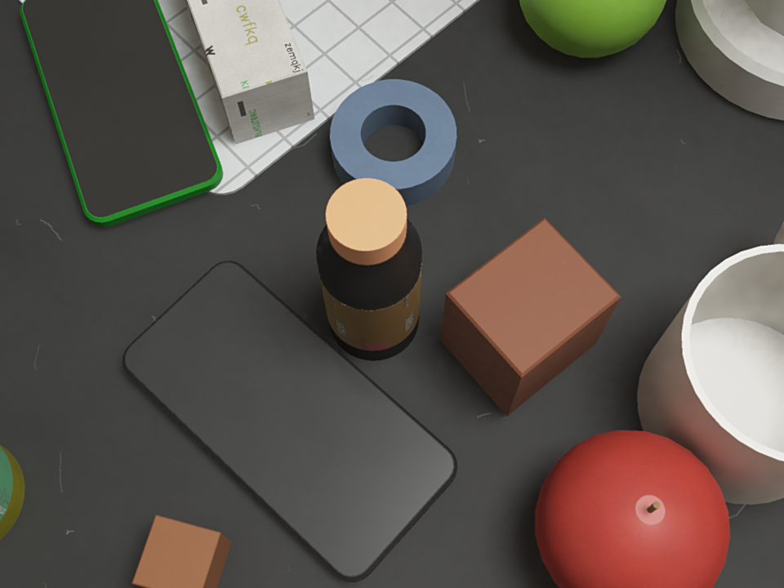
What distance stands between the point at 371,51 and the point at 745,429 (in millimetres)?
265

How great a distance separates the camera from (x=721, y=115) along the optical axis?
0.515m

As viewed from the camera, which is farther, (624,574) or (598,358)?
(598,358)

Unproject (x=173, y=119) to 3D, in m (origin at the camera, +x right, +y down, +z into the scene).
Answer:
(-0.110, -0.088, 0.505)

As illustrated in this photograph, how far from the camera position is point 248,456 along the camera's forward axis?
443 mm

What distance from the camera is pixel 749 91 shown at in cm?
49.9

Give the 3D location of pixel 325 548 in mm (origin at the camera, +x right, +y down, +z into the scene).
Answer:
(-28, 108, 428)

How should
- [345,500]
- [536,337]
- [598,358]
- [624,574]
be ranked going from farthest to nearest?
[598,358] > [345,500] > [536,337] > [624,574]

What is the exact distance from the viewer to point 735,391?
45.6 cm

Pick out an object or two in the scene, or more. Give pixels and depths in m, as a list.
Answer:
- bottle (370, 270): 0.385 m
- block (526, 315): 0.410 m

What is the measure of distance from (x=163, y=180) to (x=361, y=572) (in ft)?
0.690

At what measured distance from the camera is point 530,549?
435mm

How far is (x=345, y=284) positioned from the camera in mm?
393

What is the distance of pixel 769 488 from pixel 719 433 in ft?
0.164

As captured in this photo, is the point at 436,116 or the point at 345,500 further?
the point at 436,116

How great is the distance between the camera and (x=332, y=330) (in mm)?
460

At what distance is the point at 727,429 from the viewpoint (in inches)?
14.68

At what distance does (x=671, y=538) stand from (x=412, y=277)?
0.138 meters
